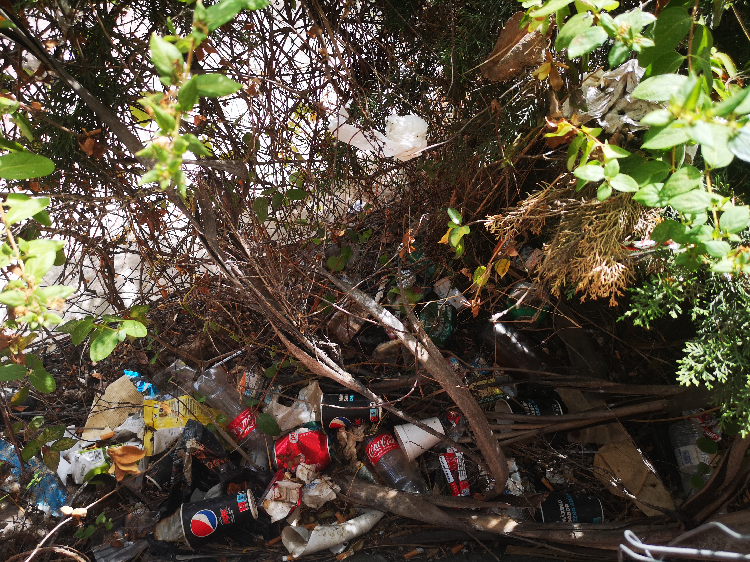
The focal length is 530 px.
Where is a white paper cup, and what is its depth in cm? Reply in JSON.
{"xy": [417, 437], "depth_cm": 92.2}
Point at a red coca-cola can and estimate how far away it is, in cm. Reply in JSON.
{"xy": [301, 449], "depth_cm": 91.0}
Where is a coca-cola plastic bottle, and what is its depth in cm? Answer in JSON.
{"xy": [235, 414], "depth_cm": 101.3}
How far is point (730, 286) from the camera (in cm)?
57.7
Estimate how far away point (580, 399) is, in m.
0.923
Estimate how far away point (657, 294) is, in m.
0.581
